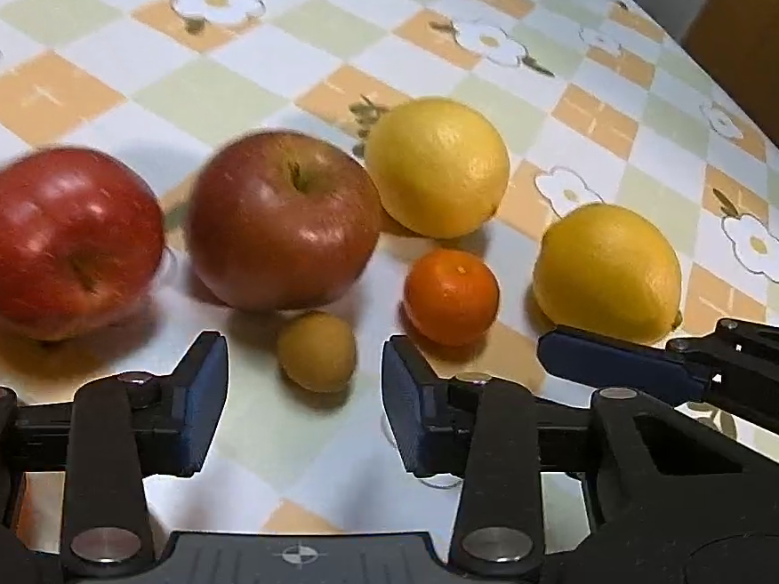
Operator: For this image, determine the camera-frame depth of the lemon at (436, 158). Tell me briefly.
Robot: About 25.3 centimeters.
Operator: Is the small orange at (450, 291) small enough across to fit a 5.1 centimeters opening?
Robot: Yes.
